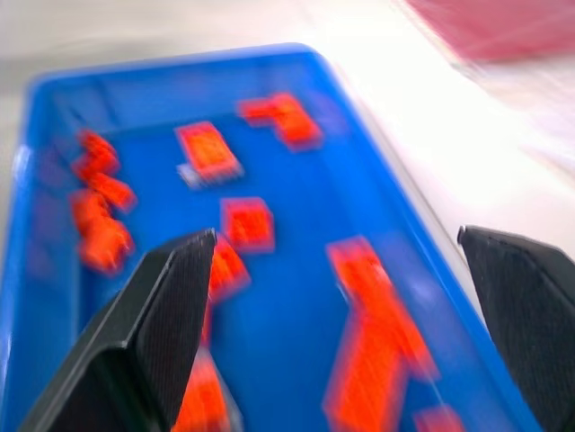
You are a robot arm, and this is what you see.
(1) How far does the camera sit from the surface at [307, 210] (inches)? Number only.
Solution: 10.8
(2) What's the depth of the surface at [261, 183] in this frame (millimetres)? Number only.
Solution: 287
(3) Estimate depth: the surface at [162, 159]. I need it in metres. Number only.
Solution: 0.295
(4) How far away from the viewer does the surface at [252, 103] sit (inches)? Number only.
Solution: 12.8
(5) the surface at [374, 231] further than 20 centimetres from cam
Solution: yes
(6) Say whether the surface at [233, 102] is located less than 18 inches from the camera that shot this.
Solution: yes
